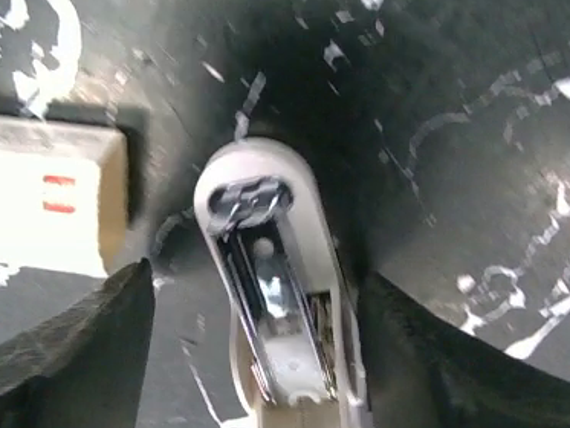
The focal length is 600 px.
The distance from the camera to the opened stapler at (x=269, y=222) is 127 millimetres.
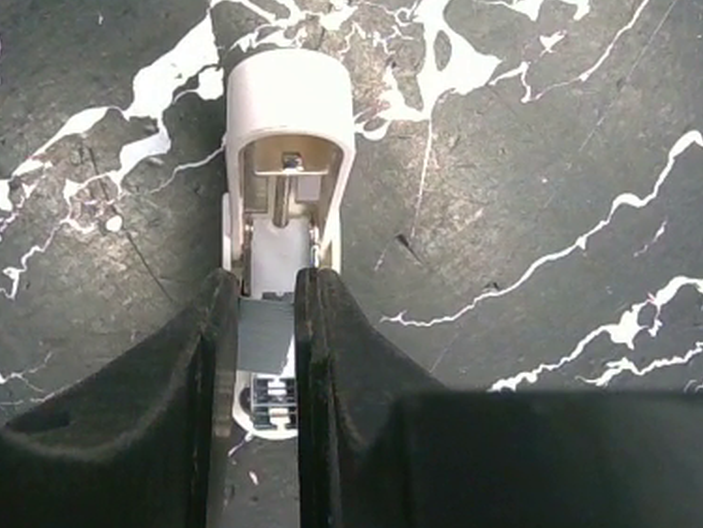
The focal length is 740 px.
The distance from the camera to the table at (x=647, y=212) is 205 millimetres.
